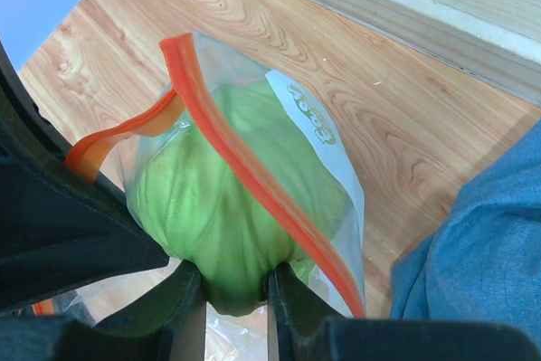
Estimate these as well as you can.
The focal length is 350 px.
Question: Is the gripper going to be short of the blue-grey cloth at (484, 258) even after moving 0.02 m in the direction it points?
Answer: Yes.

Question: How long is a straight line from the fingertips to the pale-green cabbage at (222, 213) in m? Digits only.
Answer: 0.045

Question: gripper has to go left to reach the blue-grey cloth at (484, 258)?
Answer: No.

